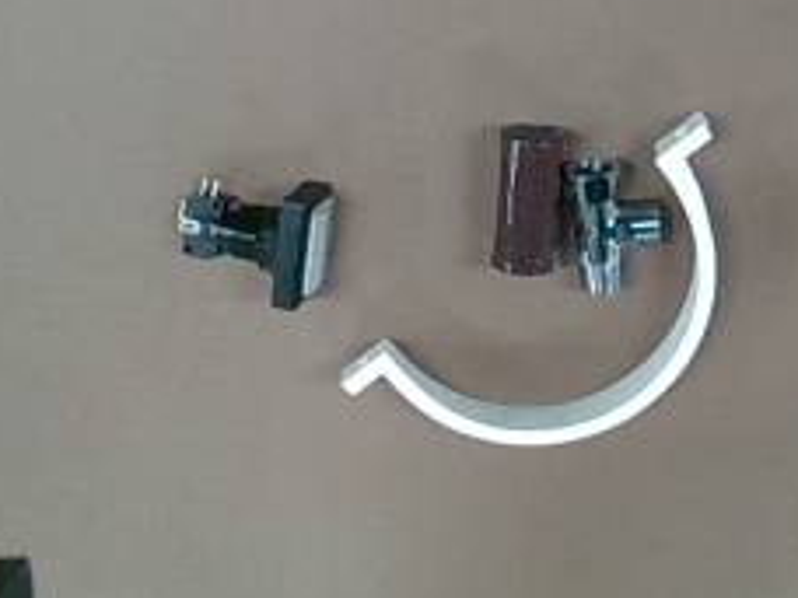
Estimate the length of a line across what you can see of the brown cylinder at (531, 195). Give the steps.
True size ≈ 6.3 cm
Endpoints: (525, 275), (537, 128)
Size in pixels = √((537 - 525)² + (275 - 128)²) = 147 px
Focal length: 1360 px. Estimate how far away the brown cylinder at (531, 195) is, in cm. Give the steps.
Depth = focal length · true size / size in pixels = 1360 · 6.3 / 147 = 58.3 cm
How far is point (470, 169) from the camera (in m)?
0.60
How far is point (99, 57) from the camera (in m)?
0.59
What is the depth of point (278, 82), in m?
0.59
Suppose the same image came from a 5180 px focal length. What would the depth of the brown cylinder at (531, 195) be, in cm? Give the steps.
Depth = focal length · true size / size in pixels = 5180 · 6.3 / 147 = 222.0 cm
